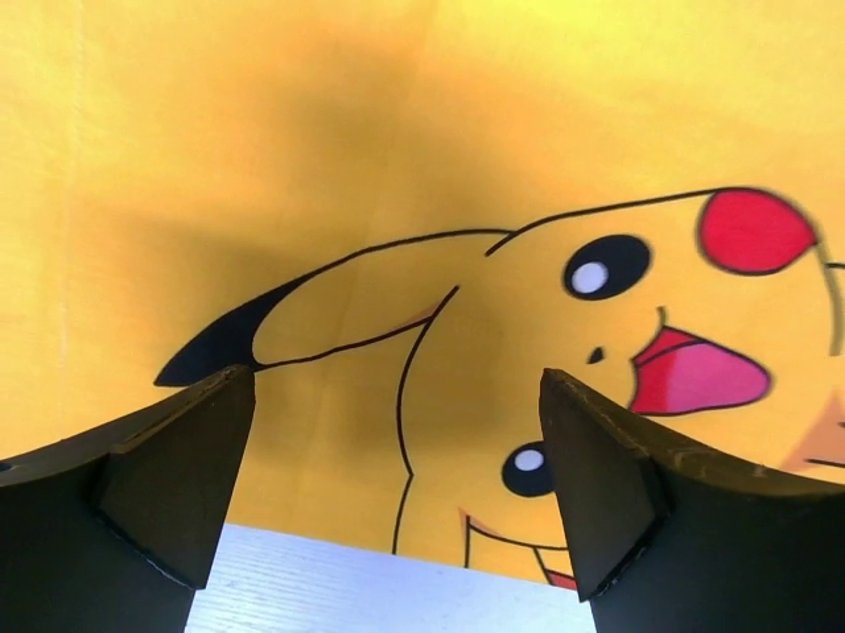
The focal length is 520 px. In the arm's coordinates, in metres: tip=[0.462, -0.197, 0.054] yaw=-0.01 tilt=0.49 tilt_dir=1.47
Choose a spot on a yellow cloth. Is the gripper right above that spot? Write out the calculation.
Yellow cloth: at (203, 150)
Going straight down, the gripper lands at: (393, 329)
Gap right in the image ≈ -0.057 m
Gap up in the image ≈ 0.060 m
Image right, in the arm's axes = (cos(yaw), sin(yaw)) = (cos(-0.01), sin(-0.01)) = (1.000, -0.010)
Image up, in the arm's axes = (-sin(yaw), cos(yaw)) = (0.010, 1.000)
Move = gap right × image right + gap up × image up = -0.057 × (1.000, -0.010) + 0.060 × (0.010, 1.000) = (-0.056, 0.061) m
Goal = tip + move = (0.462, -0.197) + (-0.056, 0.061) = (0.406, -0.136) m
Distance to move = √((-0.056)² + 0.061²) = 0.083 m
Lined up (within 0.02 m)? 0.083 ≥ 0.02, so no
